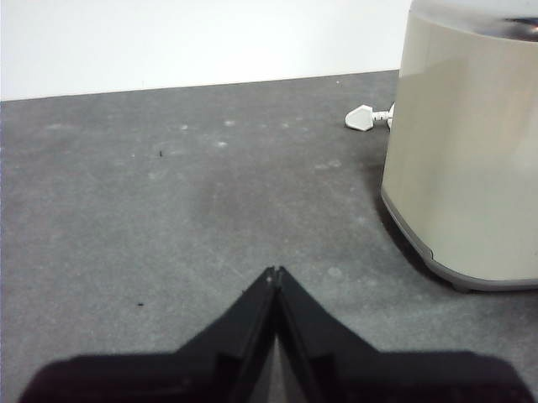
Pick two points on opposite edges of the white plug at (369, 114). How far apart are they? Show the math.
True size ≈ 3.0 cm
Edge pixels: (369, 106), (370, 129)
Size in pixels = √((370 - 369)² + (129 - 106)²) = 23 px
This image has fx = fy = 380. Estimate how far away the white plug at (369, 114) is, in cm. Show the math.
Distance = focal length × true size / size in pixels = 380 × 3.0 / 23 = 49.6 cm
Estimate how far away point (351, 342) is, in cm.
8.2
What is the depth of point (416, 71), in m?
0.258
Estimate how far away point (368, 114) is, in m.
0.516
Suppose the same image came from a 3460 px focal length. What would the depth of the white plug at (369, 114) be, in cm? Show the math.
Distance = focal length × true size / size in pixels = 3460 × 3.0 / 23 = 451.3 cm
